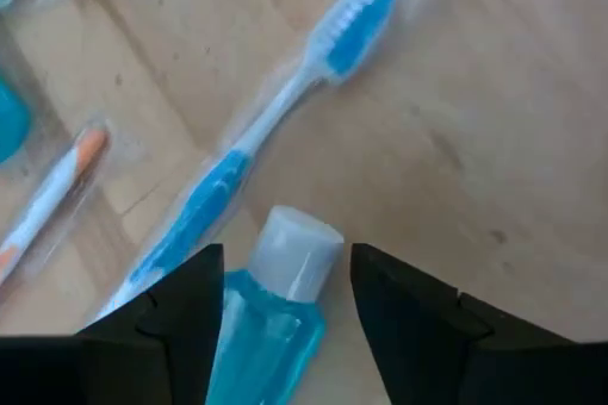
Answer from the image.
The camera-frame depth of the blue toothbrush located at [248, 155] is 13 cm.
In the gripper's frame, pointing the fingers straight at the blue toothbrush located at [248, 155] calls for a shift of 1 cm to the left and 2 cm up.
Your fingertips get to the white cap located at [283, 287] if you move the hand 0 cm to the left, 1 cm down and 0 cm back.
